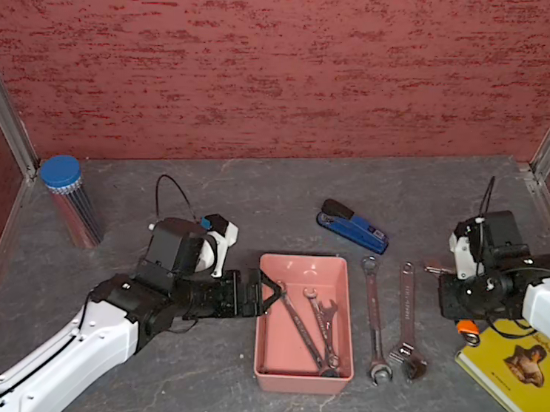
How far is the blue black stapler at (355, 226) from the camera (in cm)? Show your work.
Opposite edges: (321, 209), (389, 243)
True size ≈ 15.1 cm
Size in the image = √((389 - 321)² + (243 - 209)²) = 76 px
Focal length ≈ 540 px
Distance from the camera = focal length × true size / size in the image = 540 × 15.1 / 76 = 107.3 cm
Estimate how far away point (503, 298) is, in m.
0.644
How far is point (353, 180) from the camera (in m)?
1.216
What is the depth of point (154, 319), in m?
0.603
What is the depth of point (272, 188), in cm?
119.3
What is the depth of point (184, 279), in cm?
70.3
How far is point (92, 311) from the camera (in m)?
0.571
